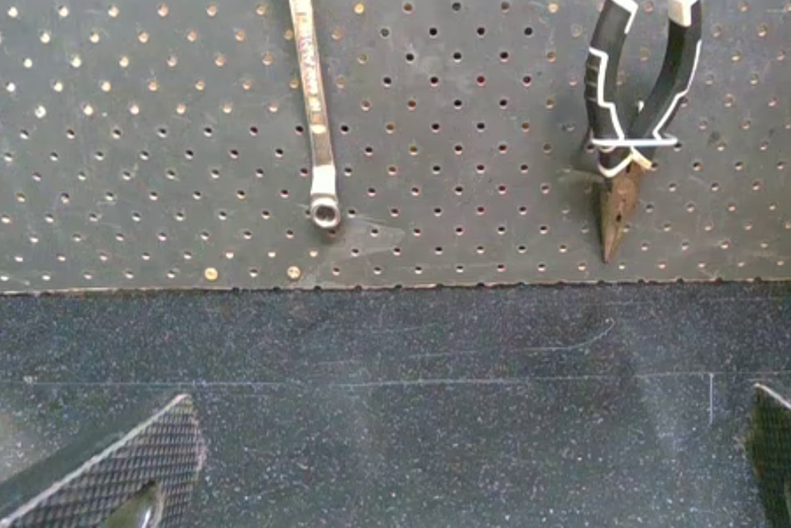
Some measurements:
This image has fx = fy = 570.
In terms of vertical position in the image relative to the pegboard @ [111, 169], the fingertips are further down.
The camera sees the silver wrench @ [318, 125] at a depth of 12.6 inches.
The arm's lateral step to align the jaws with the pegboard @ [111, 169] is 8.7 inches left.
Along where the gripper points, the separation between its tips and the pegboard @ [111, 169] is 8.9 inches.
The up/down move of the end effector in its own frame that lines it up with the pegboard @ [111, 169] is 2.0 inches down.
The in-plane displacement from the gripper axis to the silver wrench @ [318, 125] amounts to 3.7 inches left and 1.0 inches down.
